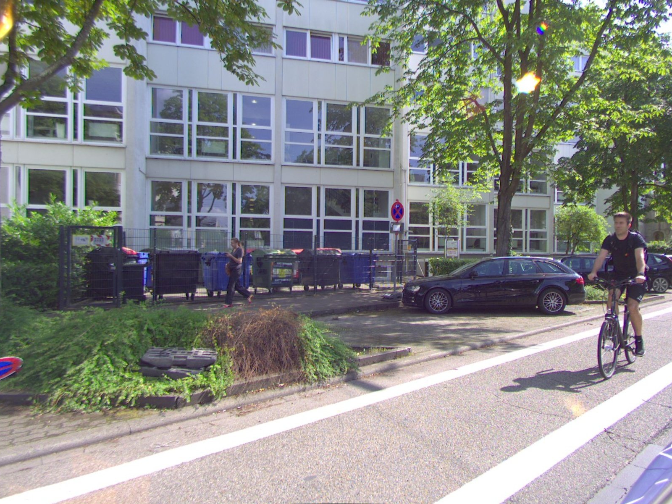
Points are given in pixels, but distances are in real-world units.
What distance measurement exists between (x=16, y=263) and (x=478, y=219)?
23.1 meters

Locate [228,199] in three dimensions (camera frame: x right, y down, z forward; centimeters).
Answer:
(-456, -214, 1771)

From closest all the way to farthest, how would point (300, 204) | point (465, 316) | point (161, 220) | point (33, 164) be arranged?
point (465, 316) → point (33, 164) → point (161, 220) → point (300, 204)

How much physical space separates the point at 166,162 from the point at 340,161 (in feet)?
26.3

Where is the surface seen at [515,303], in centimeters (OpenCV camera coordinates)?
(447, 122, 1037)

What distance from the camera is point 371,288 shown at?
50.3 ft

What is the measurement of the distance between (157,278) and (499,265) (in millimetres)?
9145

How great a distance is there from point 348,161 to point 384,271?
5.22 metres

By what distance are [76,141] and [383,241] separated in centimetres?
1270

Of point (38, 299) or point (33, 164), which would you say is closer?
point (38, 299)

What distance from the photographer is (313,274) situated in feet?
46.1

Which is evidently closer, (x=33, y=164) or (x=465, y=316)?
(x=465, y=316)

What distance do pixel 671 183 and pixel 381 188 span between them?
16.4 meters

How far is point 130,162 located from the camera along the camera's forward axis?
15.3 metres

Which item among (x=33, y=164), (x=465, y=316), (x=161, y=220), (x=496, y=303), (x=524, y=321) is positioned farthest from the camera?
(x=161, y=220)

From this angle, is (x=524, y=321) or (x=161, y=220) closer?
(x=524, y=321)

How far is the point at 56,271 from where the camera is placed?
31.7 ft

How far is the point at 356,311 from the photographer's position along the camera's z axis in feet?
36.7

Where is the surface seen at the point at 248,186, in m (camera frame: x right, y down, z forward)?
(-4.15, -3.00, 19.76)

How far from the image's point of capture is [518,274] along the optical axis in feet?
34.1

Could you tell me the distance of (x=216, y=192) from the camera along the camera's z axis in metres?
22.0

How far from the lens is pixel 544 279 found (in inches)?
406

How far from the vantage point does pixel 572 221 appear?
28.7m
